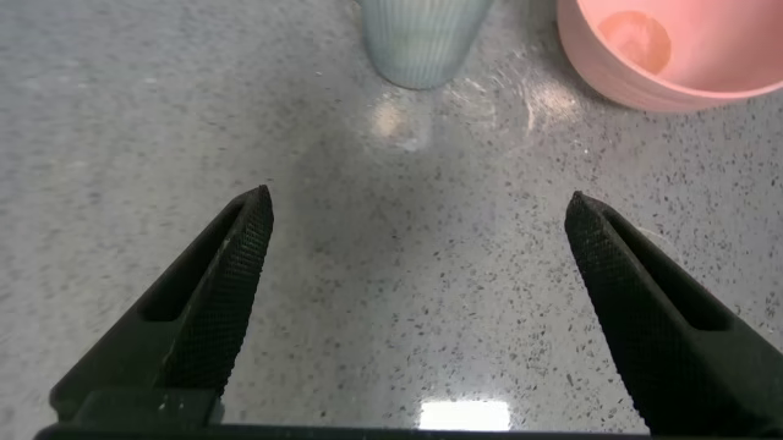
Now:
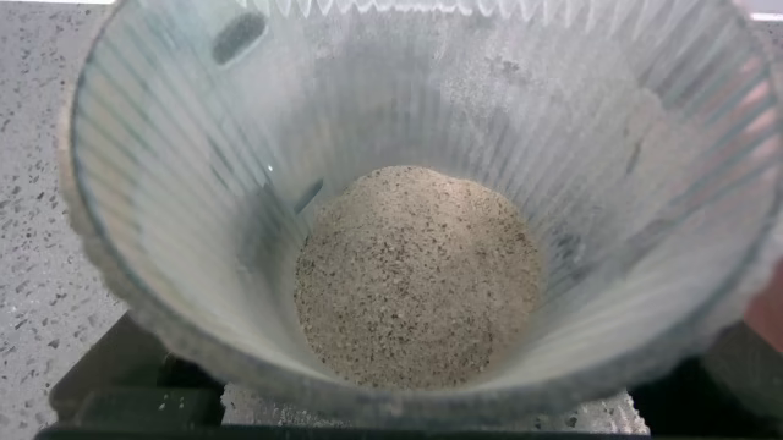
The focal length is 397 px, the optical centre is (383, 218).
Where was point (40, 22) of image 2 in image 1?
out of view
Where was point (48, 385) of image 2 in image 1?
[253, 99]
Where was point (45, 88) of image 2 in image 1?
out of view
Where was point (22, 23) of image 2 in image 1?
out of view
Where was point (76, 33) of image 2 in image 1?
out of view
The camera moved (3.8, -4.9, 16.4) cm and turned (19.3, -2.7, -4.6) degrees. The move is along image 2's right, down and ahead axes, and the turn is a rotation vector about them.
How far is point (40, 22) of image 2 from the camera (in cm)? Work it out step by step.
Same point in image 1: out of view, so can't triangulate
Estimated depth ≈ 22.9 cm
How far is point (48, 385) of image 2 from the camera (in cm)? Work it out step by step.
Same point in image 1: (253, 99)
Lens distortion: small
Without the rotation = (253, 99) rotated by (-19.3, 2.7, 4.6) degrees = (283, 228)
Parallax in x = 283 − 48 = 235 px
Pixels from centre = 283 − 383 = -100 px
Depth = (focal length × move right − pixels from centre × move ahead) ÷ parallax = (397 × 3.8 − (-100) × 16.4) ÷ 235 = (1508.6 − (-1640)) ÷ 235 = 3148.6 ÷ 235 = 13.4 cm
